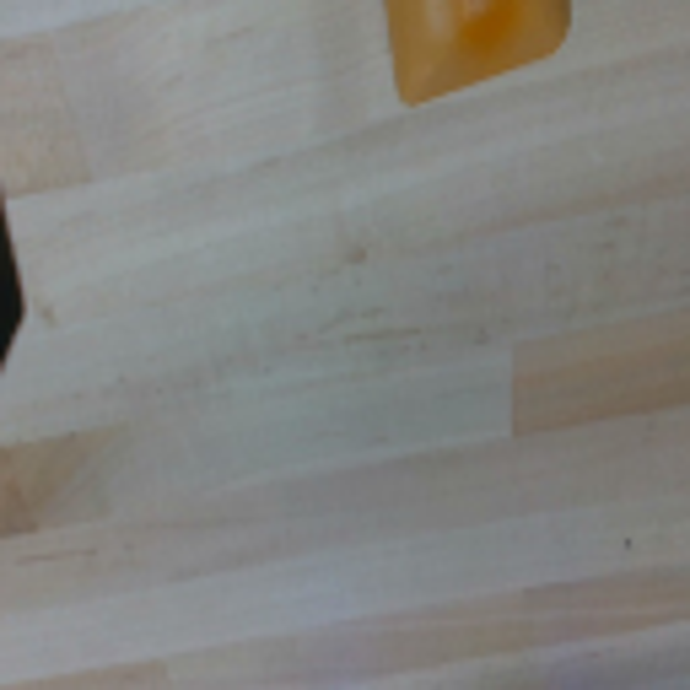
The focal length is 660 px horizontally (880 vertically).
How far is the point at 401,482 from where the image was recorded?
277mm

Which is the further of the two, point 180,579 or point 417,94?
point 180,579

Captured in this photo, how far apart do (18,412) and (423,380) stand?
152 millimetres

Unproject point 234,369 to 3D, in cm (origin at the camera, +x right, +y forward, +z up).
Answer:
(-4.1, 24.6, -0.7)

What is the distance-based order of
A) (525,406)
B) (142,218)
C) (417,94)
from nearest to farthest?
(417,94) < (142,218) < (525,406)

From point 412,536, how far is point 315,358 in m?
0.09

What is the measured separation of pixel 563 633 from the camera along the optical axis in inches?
12.89

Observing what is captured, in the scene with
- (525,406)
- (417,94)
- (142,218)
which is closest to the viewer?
(417,94)

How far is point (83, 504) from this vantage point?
0.903ft

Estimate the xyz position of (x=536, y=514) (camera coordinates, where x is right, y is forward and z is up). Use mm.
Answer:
(82, 288, -55)

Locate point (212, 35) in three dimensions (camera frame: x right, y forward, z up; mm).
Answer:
(-38, 191, 66)

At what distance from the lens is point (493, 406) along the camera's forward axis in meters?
0.26

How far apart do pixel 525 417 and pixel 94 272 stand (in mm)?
164

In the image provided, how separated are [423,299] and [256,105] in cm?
7.7

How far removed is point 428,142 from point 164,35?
8.1 centimetres

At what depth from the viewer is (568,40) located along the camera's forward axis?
19.5 cm

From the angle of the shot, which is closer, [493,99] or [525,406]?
[493,99]

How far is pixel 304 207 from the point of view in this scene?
8.53 inches

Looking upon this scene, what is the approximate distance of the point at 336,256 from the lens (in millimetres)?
225

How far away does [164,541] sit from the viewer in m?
0.29

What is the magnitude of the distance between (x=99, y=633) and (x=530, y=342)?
0.22m

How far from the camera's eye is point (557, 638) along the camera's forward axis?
1.080 ft

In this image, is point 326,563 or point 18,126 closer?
point 18,126
